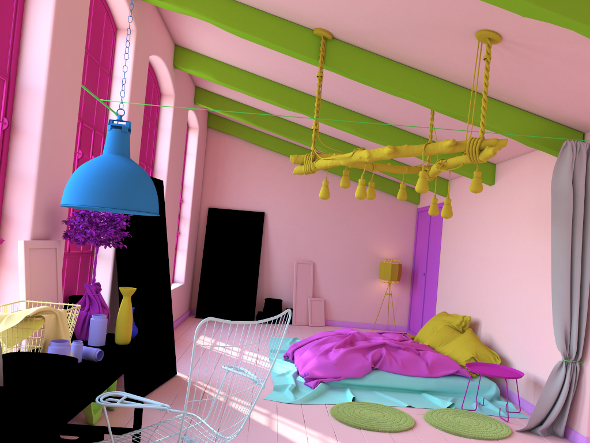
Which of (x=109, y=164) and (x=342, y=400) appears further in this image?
(x=342, y=400)

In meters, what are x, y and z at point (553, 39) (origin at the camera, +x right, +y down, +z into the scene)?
(1.85, -1.34, 3.65)

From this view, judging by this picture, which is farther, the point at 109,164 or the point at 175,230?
the point at 175,230

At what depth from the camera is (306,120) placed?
8279mm

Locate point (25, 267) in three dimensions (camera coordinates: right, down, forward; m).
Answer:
(-1.65, 0.25, 3.13)

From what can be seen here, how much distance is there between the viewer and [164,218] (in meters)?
5.87

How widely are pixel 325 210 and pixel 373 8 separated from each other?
6.62 metres

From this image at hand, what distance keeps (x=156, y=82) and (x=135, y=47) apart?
5.72ft

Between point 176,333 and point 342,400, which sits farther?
point 176,333

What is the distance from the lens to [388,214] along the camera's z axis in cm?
1064

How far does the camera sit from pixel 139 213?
3.08 m

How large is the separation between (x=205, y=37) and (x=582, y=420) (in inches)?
224

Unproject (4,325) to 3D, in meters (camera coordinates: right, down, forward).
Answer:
(-1.43, 0.48, 2.51)

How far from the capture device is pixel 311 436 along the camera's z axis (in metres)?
4.32

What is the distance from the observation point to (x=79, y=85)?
3.81 m

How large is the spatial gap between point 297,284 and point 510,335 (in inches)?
193

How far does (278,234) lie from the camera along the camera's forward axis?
10525 millimetres

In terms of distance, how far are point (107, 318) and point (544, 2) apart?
344 centimetres

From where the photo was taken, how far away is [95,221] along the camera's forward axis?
352 centimetres

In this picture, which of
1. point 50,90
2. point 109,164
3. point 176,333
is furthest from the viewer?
point 176,333

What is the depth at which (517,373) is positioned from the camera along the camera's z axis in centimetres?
552

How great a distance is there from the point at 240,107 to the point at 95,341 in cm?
601

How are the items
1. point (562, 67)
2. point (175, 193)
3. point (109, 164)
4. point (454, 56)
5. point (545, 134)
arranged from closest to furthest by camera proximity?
point (109, 164)
point (562, 67)
point (454, 56)
point (545, 134)
point (175, 193)
